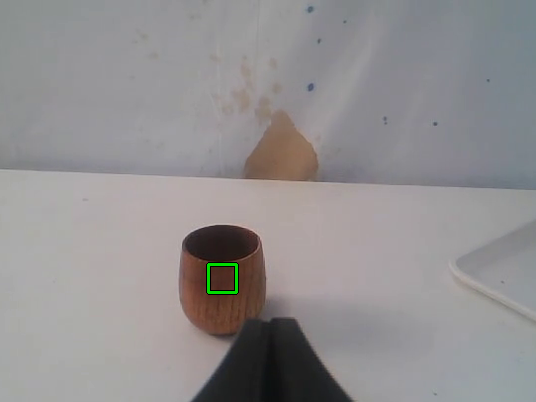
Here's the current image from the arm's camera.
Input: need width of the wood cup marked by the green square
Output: Probably around 0.071 metres.
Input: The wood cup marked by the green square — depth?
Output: Approximately 0.375 metres.
